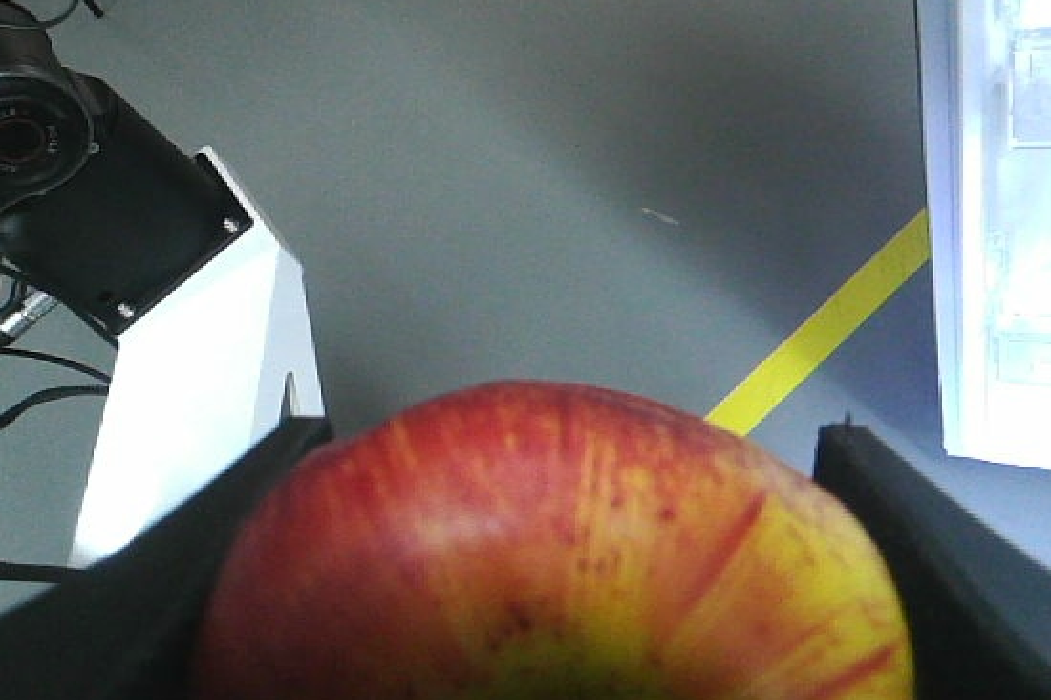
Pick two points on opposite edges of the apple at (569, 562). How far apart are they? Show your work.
Actual size ≈ 5.8 cm
Opposite edges: (226, 562), (881, 562)
Apparent size = 881 - 226 = 655 px
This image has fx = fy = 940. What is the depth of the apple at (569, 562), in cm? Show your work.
Depth = focal length · actual size / apparent size = 940 · 5.8 / 655 = 8.3 cm
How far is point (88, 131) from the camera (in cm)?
45.2
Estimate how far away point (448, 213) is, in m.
1.613
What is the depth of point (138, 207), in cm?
49.6
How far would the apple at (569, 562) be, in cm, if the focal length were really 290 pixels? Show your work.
Depth = focal length · actual size / apparent size = 290 · 5.8 / 655 = 2.6 cm
